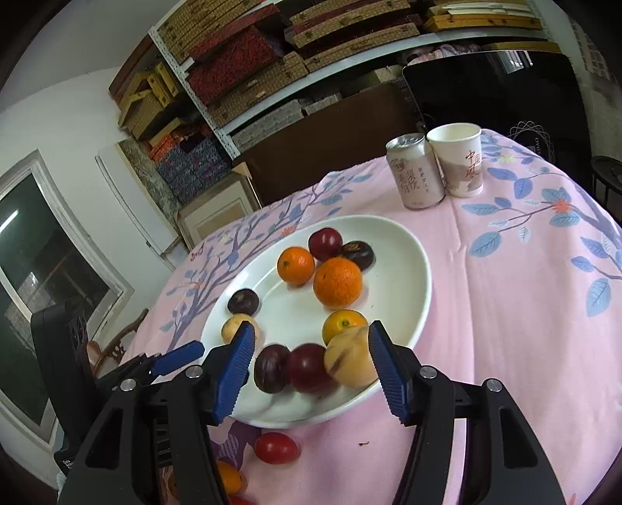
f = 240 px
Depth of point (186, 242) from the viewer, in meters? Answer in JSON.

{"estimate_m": 1.416}

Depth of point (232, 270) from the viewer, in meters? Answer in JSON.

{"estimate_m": 0.421}

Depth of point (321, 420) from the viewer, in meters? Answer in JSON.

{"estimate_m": 0.125}

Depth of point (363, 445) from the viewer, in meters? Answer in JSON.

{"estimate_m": 0.128}

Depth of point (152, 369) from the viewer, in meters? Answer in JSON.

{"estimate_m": 0.171}

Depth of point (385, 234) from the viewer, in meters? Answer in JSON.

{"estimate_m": 0.248}

